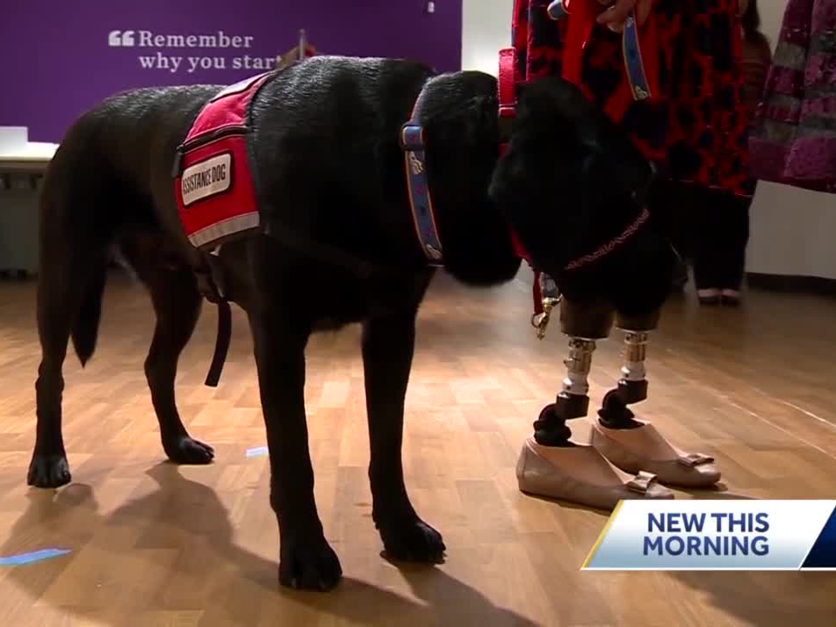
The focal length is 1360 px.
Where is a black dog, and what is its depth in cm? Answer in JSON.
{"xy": [345, 249], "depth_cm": 155.9}
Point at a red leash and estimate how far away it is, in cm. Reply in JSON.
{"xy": [503, 149], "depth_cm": 148.0}
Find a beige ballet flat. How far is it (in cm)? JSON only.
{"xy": [586, 485], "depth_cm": 198.0}
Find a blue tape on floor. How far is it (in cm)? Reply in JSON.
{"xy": [30, 556], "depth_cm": 174.3}
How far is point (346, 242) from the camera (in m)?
1.56
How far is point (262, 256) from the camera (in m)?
1.59
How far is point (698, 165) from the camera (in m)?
1.83
